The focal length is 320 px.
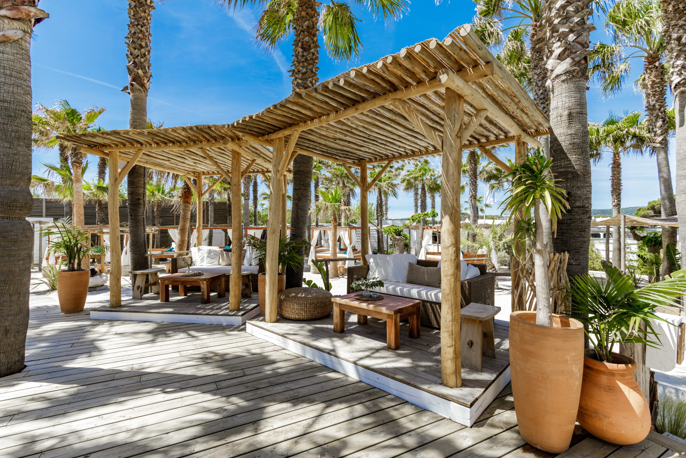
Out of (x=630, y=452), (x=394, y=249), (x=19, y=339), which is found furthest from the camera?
(x=394, y=249)

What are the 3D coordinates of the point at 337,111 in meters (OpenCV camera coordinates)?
(-0.07, -1.39, 3.74)

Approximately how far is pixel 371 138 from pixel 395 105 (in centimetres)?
212

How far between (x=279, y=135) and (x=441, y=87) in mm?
2438

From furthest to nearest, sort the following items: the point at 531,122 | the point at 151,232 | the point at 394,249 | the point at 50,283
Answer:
1. the point at 394,249
2. the point at 151,232
3. the point at 50,283
4. the point at 531,122

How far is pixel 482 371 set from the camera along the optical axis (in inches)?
119

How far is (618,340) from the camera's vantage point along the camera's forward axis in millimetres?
2374

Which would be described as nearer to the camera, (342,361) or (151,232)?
(342,361)

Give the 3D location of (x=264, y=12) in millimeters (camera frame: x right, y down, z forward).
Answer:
(-1826, -4985, 7241)

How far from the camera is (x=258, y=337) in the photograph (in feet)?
14.8

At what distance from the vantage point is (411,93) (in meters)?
2.98

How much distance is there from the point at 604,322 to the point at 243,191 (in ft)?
57.5

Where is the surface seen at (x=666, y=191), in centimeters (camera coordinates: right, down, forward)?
(928, -107, 911)

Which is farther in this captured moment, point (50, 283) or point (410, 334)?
point (50, 283)

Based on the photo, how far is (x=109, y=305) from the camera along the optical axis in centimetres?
572

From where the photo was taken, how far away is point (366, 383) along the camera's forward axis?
3.17 meters

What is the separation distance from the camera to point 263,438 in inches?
89.1

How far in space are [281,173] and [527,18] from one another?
8.77 m

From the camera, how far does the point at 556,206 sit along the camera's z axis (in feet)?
7.69

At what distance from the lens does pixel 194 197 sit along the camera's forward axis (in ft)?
43.2

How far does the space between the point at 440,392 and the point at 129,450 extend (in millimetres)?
2278

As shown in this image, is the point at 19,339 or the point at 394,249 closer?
the point at 19,339

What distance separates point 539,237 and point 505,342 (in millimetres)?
2026
